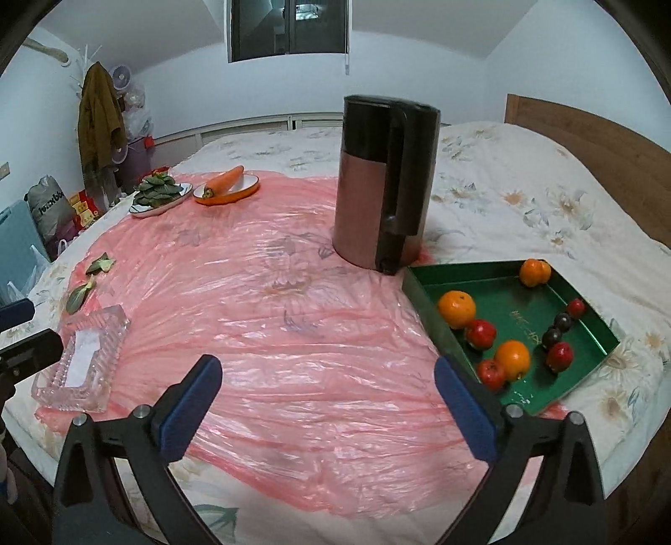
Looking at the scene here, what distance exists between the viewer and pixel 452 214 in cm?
48.4

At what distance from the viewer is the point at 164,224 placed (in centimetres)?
45.5

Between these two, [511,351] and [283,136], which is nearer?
[511,351]

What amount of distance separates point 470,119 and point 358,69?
39.80 inches

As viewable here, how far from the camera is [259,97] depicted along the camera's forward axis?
5.213 feet

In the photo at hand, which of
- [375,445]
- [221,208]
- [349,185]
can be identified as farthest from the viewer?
[221,208]

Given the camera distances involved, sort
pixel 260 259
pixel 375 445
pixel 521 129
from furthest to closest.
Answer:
pixel 521 129
pixel 260 259
pixel 375 445

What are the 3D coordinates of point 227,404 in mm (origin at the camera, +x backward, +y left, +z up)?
(-185, 83, -101)

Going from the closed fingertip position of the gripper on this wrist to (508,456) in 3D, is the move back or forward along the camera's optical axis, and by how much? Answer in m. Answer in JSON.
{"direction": "back", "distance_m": 0.086}

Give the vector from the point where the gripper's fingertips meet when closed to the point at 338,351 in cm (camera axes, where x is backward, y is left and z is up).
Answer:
(-10.3, -0.8, -2.8)

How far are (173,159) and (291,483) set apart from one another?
251.5cm

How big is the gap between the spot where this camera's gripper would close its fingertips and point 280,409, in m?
0.094

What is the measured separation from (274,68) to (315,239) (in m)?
1.896

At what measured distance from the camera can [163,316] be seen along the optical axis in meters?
0.268

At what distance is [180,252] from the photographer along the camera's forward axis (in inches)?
15.00

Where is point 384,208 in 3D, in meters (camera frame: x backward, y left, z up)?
(-0.312, -0.072, 0.092)

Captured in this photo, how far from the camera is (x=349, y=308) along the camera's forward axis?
0.287 m

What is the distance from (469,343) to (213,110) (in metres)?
2.277

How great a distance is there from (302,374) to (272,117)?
2074mm

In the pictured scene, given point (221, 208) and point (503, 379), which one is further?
point (221, 208)

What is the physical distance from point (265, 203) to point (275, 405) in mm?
432

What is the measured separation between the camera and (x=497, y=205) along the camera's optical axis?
21.79 inches

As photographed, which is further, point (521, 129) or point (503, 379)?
point (521, 129)

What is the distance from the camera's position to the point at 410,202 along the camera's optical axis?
0.248 m

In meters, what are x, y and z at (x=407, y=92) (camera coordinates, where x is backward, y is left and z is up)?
(-1.537, -0.619, 1.472)

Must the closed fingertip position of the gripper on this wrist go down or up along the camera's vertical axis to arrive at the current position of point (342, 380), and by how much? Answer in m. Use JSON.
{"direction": "down", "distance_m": 0.046}

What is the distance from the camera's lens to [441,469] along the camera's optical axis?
5.48 inches
